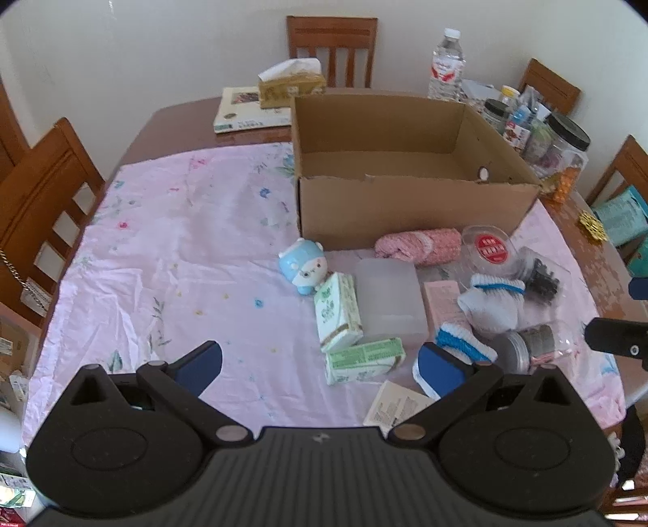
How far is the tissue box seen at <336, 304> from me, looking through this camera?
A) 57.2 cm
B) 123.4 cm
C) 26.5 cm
C)
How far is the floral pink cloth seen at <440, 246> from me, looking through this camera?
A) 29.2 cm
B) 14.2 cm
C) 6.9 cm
A)
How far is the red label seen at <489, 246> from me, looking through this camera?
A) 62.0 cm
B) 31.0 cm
B)
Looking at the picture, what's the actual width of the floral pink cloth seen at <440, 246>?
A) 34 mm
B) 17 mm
A)
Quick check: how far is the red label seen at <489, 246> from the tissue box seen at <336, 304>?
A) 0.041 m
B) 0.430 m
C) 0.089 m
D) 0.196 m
D)
